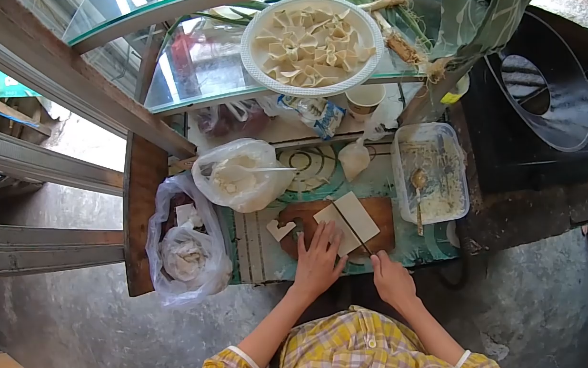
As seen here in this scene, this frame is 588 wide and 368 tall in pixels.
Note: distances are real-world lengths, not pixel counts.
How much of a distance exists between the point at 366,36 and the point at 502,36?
0.877 ft

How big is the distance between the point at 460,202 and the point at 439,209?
5.6 centimetres

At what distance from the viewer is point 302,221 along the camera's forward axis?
1.912ft

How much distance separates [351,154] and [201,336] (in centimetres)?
124.7

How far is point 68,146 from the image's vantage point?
1.483 metres

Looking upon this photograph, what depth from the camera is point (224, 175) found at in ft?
1.683

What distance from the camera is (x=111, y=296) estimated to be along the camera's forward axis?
1351 millimetres

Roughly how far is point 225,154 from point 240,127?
0.384ft

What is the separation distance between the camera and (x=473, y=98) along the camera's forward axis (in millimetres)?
565

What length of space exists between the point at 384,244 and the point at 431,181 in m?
0.183

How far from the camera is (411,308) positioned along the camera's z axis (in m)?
0.430

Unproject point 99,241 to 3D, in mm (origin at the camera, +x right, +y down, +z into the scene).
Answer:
(-356, 100, 438)

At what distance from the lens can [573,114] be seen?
1.508 feet

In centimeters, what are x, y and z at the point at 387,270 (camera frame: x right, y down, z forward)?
(16.7, 15.6, 49.5)

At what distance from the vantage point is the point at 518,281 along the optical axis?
1.267m

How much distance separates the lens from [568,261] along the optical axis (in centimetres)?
126.8

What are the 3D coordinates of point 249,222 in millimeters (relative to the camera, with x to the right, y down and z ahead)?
(-93, 79, 603)
